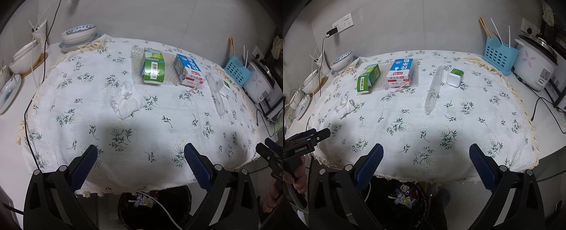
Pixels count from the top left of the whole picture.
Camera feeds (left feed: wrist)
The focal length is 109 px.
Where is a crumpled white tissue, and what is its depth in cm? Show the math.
Location: (126, 99)
Edge pixels: (114, 110), (136, 91)
Span in pixels = √((136 − 114)² + (110 − 91)²) = 29 px
Actual span ≈ 5.7 cm
Depth = focal length × actual span ÷ span in pixels = 109 × 5.7 ÷ 29 = 21.4 cm
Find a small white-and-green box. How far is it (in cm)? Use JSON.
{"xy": [224, 86], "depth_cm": 28.9}
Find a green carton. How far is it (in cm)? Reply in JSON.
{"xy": [153, 68], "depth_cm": 23.1}
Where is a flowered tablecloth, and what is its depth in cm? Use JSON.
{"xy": [124, 145], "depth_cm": 17.5}
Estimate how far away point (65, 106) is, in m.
0.188
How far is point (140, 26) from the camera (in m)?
0.369
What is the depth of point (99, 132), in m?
0.178
